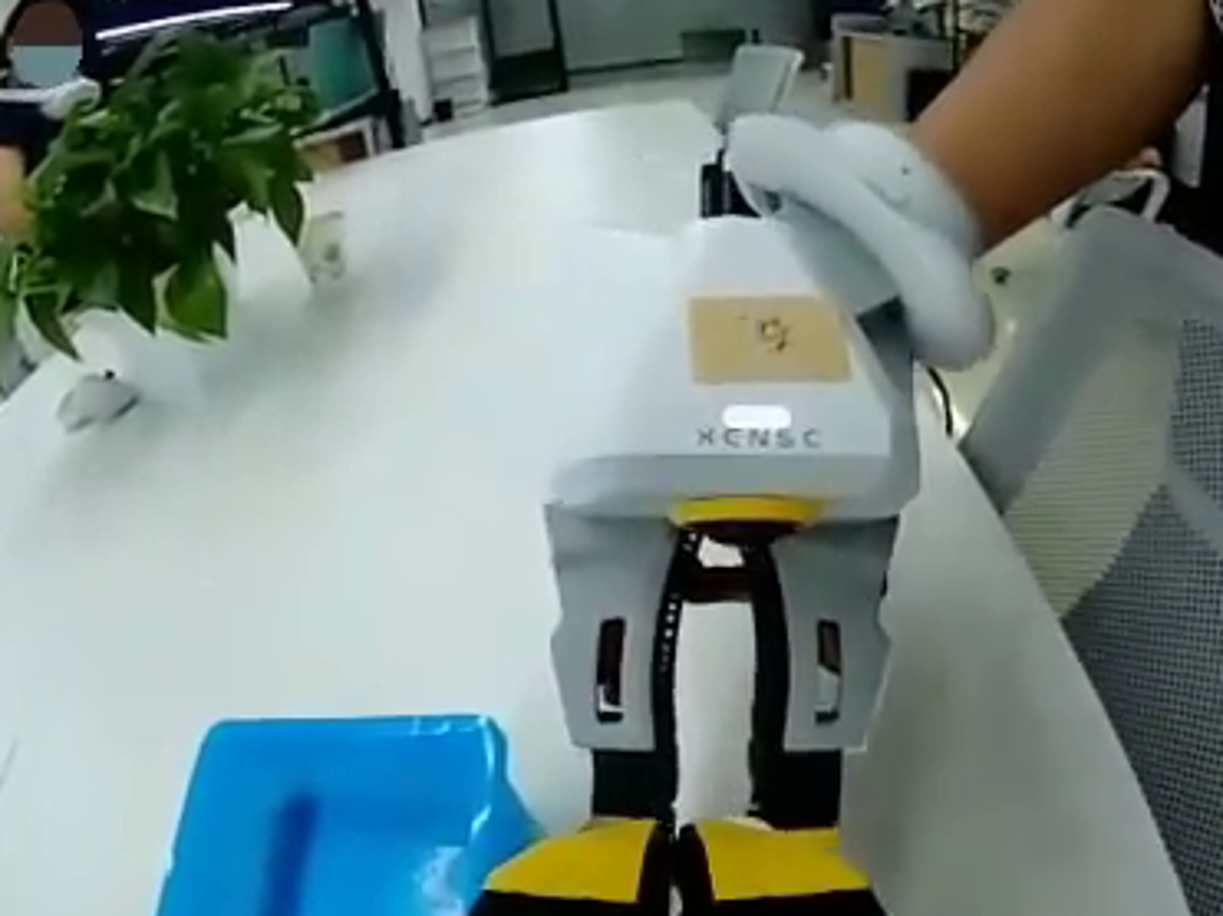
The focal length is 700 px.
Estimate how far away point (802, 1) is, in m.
5.198
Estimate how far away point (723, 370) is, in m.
0.106
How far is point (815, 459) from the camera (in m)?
0.104
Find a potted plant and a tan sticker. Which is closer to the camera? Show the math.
Potted plant: at (146, 172), depth ~ 36.3 cm
Tan sticker: at (746, 337), depth ~ 10.7 cm
Comparison: 10.7 < 36.3
Answer: tan sticker
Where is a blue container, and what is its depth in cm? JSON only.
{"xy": [337, 848], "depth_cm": 22.5}
